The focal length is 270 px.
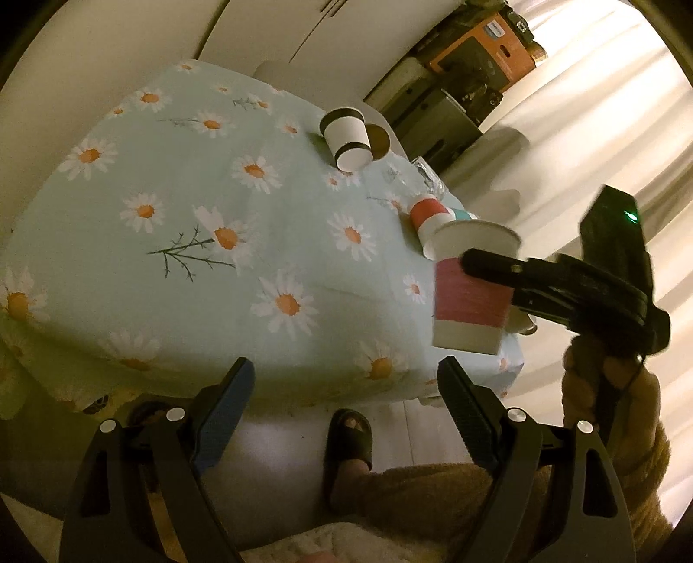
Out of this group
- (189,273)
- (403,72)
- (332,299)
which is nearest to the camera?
(189,273)

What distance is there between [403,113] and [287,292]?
4.132ft

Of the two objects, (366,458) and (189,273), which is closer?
(189,273)

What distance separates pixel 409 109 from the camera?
1049 millimetres

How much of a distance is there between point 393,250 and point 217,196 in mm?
223

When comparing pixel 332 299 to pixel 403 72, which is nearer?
pixel 332 299

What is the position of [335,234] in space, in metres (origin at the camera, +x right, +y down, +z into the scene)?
(-0.013, -0.060, 0.287)

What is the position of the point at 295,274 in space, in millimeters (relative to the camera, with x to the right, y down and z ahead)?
(-45, -13, 227)

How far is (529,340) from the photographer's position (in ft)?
2.815

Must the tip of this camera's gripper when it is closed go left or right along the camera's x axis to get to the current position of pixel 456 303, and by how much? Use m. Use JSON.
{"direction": "right", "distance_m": 0.074}

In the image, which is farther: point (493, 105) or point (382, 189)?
point (493, 105)

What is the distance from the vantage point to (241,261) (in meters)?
0.199

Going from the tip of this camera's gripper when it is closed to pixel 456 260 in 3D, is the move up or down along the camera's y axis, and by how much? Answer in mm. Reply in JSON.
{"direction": "up", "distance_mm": 56}

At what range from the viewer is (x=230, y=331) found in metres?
0.169

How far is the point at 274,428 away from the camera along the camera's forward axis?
0.523 m

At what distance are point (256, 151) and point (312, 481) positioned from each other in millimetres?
648

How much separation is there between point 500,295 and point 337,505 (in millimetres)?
570

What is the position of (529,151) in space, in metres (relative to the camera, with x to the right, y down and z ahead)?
(0.799, -0.614, 0.864)

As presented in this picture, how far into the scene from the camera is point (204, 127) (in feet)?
0.780

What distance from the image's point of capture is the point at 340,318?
0.770ft

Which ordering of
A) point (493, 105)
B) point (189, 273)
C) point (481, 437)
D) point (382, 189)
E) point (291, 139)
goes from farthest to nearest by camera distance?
point (493, 105), point (382, 189), point (291, 139), point (189, 273), point (481, 437)

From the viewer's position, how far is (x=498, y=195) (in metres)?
1.011

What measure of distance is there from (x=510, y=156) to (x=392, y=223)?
1.006 metres

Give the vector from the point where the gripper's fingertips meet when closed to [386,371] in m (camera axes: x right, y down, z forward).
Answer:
(0.036, 0.041, 0.110)

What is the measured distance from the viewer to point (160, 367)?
13.6cm

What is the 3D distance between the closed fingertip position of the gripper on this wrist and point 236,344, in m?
0.084

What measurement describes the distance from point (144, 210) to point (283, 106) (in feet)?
1.101
